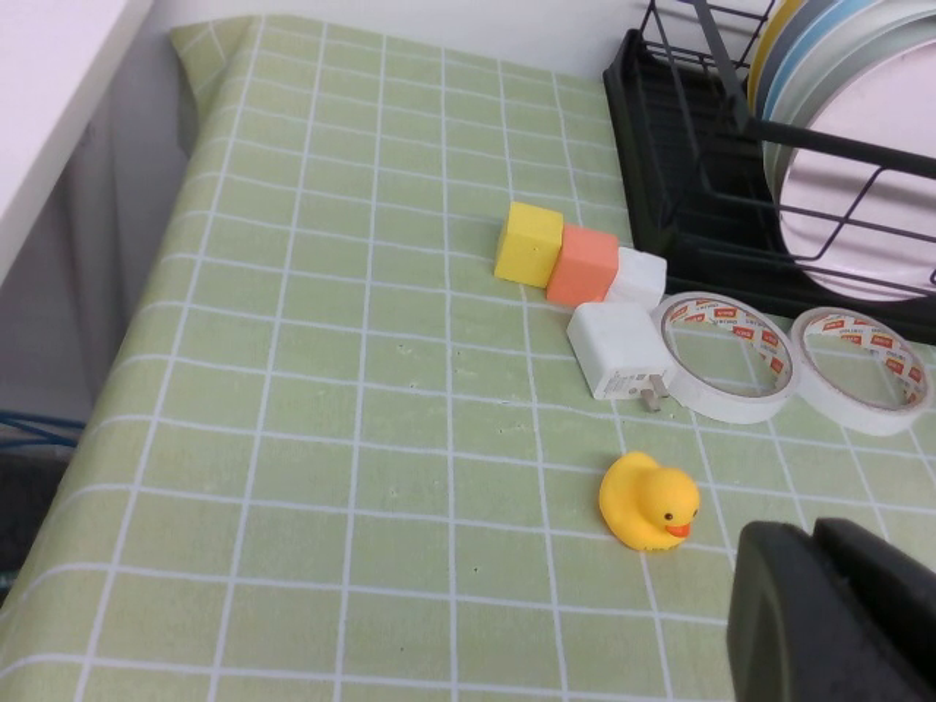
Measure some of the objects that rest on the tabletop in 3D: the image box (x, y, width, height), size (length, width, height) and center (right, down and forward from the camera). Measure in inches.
1. yellow rubber duck: [598, 452, 101, 98]; [2.0, 1.2, 1.5]; [3.3, 2.9, 16.9] in
2. white block: [567, 301, 109, 98]; [2.1, 1.7, 1.1]; [3.3, 0.1, 20.0] in

